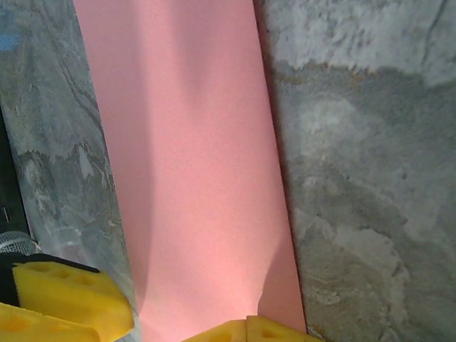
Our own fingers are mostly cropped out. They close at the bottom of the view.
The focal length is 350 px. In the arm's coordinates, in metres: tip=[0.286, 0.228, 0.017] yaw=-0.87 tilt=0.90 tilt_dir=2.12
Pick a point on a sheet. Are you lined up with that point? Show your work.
Sheet: pixel (189, 151)
Where the gripper would land if it went straight down: (256, 330)
Gap right in the picture ≈ -0.025 m
Gap up in the picture ≈ 0.046 m
Picture right, in the arm's axes = (cos(yaw), sin(yaw)) = (cos(-0.87), sin(-0.87)) = (0.645, -0.764)
Picture up, in the arm's axes = (-sin(yaw), cos(yaw)) = (0.764, 0.645)
Move = gap right · picture right + gap up · picture up = -0.025 · (0.645, -0.764) + 0.046 · (0.764, 0.645) = (0.019, 0.049) m
New position = tip + move = (0.286, 0.228) + (0.019, 0.049) = (0.305, 0.277) m
Length of the move = √(0.019² + 0.049²) = 0.053 m
Lined up (within 0.02 m)? 0.053 ≥ 0.02, so no
